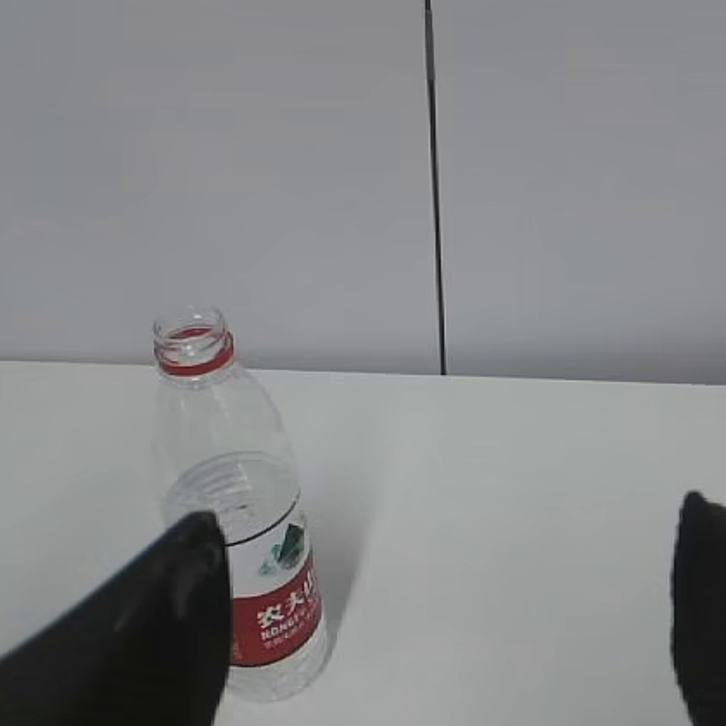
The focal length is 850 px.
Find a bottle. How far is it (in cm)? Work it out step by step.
Position in the image: (222, 455)
Edges: (165, 517), (300, 490)
Size in the image = sqrt((300 - 165)**2 + (517 - 490)**2) = 138 px
Physical size ~ 6.0 cm
Depth = focal length * physical size / size in the image = 850 * 6.0 / 138 = 37.0 cm
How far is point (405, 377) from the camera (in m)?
0.692
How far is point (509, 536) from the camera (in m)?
0.548
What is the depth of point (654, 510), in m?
0.565
